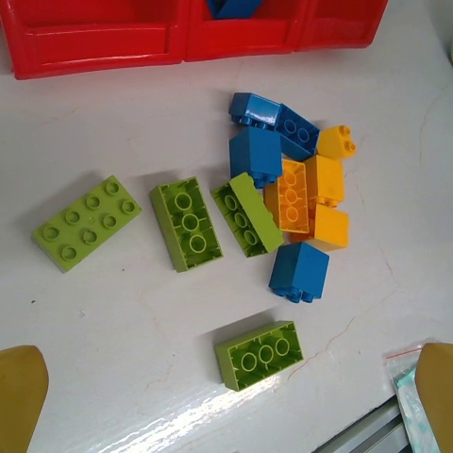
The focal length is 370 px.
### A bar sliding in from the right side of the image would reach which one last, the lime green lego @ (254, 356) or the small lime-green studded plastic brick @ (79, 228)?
The small lime-green studded plastic brick

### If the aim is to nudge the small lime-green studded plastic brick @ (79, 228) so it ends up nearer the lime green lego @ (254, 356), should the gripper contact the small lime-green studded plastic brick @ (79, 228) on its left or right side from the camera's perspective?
Left

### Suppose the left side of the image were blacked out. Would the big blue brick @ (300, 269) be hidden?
No

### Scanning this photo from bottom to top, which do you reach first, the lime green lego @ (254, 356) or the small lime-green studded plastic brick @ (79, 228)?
The lime green lego

